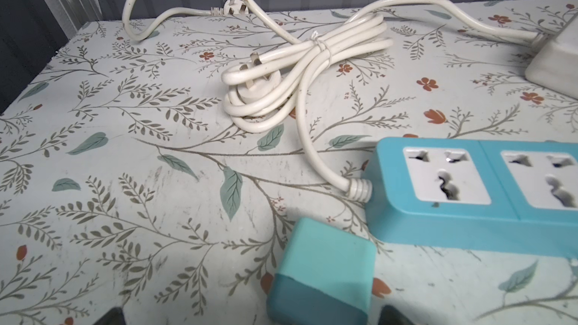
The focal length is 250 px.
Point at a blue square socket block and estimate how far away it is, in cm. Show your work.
Location: (543, 211)
Endpoints: (486, 250), (491, 140)
Apparent span = √((491 − 486)² + (250 − 140)²) = 110 px
True span ≈ 5.8 cm
Depth = focal length × true span / apparent span = 250 × 5.8 / 110 = 13.2 cm
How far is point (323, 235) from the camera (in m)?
0.125
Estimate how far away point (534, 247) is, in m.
0.132
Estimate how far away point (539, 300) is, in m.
0.125
